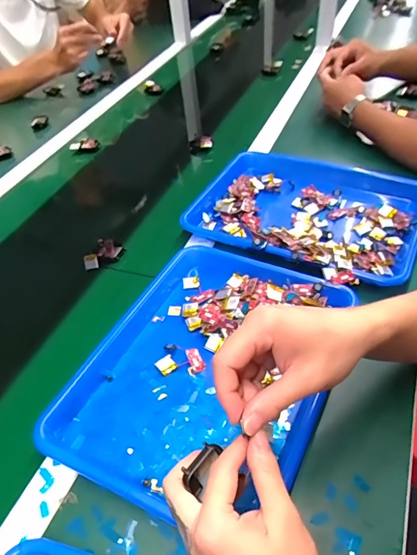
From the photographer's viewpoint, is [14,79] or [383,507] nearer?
[383,507]

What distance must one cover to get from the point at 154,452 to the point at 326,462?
169 mm

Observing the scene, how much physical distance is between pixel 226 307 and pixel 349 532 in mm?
269

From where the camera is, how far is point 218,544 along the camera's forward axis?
0.20 metres

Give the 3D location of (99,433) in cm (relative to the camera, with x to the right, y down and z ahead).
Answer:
(-11.3, 16.3, 37.7)

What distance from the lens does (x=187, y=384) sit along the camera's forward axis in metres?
0.41

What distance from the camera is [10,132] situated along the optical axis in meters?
1.12

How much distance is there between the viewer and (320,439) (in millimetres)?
362

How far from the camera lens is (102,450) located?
14.23 inches

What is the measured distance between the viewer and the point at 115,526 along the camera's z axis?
12.38 inches

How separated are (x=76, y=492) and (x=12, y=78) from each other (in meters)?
1.02

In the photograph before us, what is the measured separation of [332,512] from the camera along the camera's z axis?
310 millimetres

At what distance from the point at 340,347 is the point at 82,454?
0.884 feet

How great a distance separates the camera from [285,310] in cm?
26.2

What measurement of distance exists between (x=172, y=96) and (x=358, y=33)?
29.94 inches

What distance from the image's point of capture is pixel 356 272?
19.27 inches

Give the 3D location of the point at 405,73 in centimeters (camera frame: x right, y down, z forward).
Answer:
(41.3, -41.2, 88.4)

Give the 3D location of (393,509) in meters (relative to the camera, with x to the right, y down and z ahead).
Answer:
(0.167, 0.209, 0.309)

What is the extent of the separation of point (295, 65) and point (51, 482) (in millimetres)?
1120

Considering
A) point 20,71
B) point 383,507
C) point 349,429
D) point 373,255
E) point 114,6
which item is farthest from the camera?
point 114,6

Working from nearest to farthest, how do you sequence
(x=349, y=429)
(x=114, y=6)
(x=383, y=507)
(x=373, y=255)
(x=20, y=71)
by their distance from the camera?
(x=383, y=507), (x=349, y=429), (x=373, y=255), (x=20, y=71), (x=114, y=6)

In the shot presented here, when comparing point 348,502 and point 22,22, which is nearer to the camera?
point 348,502

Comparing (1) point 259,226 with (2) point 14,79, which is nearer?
(1) point 259,226
